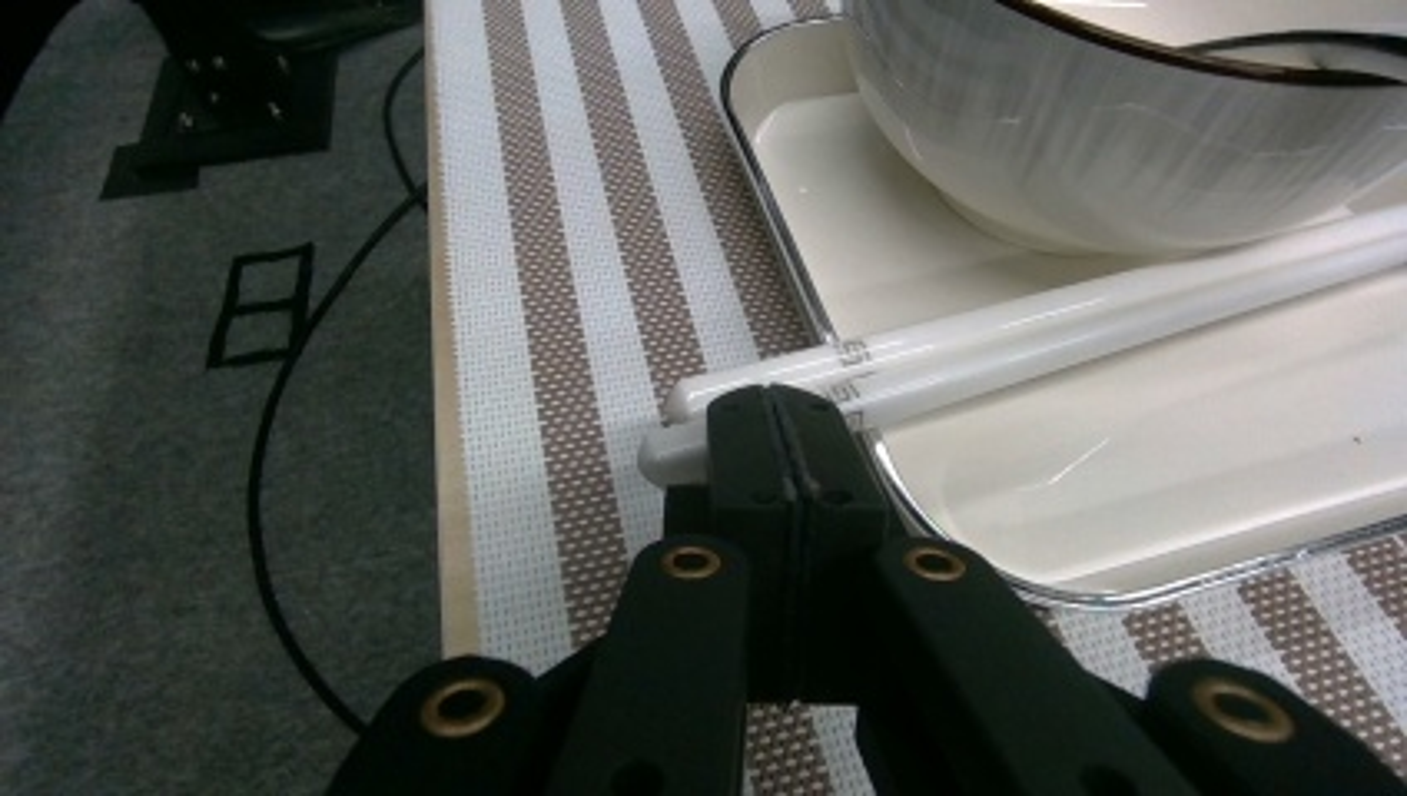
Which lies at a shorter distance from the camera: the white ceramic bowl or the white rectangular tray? white ceramic bowl
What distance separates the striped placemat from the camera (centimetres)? 16.2
